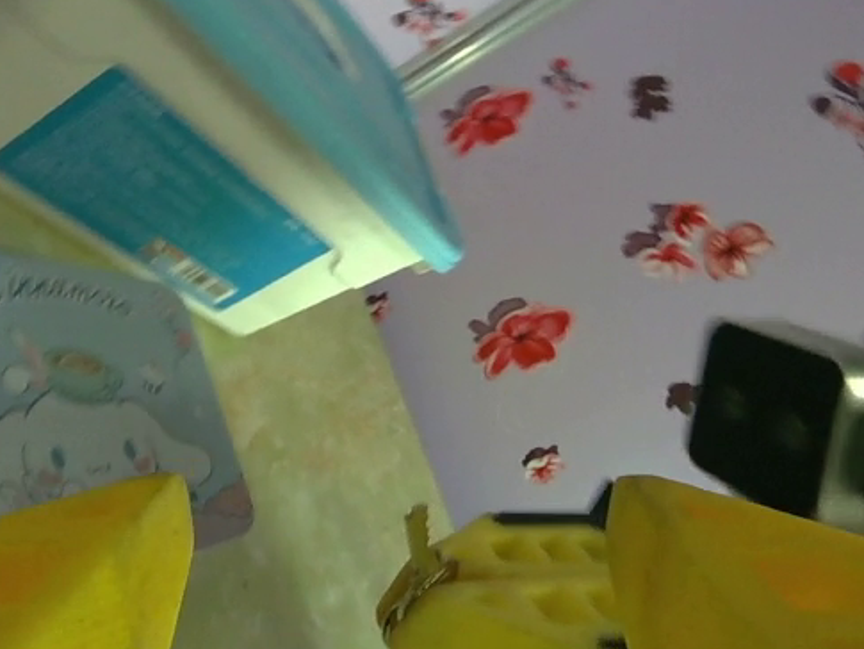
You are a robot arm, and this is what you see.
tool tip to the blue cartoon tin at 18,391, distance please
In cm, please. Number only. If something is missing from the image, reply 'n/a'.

20.1

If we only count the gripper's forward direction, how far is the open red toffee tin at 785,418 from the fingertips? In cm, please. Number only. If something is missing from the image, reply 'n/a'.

n/a

